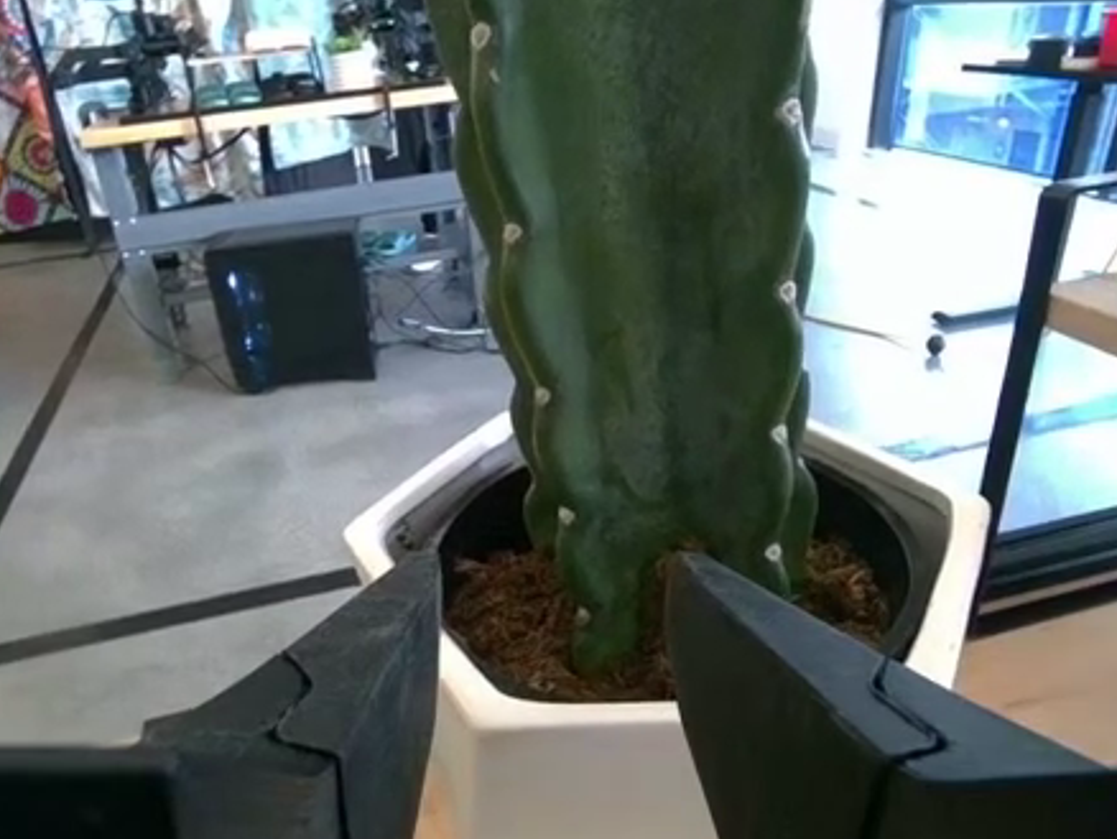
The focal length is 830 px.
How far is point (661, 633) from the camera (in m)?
0.17
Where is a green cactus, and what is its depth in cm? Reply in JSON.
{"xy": [633, 85], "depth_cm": 13.2}
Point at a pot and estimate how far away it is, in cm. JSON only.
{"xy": [575, 796], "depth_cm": 13.9}
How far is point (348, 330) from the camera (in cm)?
263.6
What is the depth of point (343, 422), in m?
2.45
